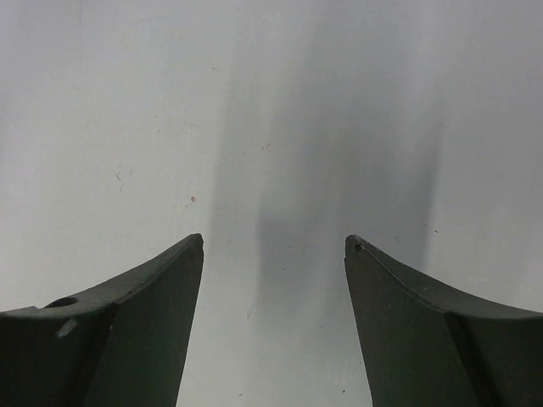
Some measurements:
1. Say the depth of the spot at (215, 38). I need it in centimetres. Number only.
21.6
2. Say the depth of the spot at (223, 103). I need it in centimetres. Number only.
21.1
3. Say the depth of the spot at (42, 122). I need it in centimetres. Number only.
27.9
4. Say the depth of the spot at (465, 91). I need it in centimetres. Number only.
15.8
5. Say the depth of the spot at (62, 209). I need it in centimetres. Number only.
26.4
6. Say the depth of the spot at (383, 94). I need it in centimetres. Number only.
17.3
